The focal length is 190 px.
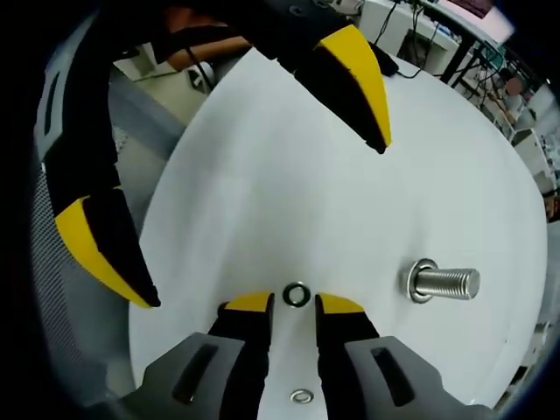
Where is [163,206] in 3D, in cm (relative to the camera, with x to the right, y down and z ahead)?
(-11.1, -0.8, 14.1)

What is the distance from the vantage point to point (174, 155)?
0.154 meters

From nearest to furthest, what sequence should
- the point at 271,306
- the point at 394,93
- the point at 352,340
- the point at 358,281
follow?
the point at 352,340 < the point at 271,306 < the point at 358,281 < the point at 394,93

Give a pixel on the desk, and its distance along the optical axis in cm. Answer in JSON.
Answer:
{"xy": [262, 174], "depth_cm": 14.5}

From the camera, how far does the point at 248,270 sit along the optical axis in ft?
0.417

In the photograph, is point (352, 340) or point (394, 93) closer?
point (352, 340)

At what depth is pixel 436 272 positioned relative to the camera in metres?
0.090

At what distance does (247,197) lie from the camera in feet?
0.462

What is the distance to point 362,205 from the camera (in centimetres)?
13.7

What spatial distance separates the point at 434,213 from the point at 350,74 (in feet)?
0.515

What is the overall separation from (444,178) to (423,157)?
0.115 feet

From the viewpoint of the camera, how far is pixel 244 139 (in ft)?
0.507

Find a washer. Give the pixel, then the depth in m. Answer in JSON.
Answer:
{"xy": [297, 294], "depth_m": 0.123}

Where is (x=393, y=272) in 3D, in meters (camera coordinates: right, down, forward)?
(0.083, 0.045, 0.124)

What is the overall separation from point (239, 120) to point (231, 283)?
0.482 feet

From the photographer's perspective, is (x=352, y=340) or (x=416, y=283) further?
(x=416, y=283)

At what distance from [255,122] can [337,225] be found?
0.120m

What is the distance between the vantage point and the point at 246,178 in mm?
145

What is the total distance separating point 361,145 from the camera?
151mm
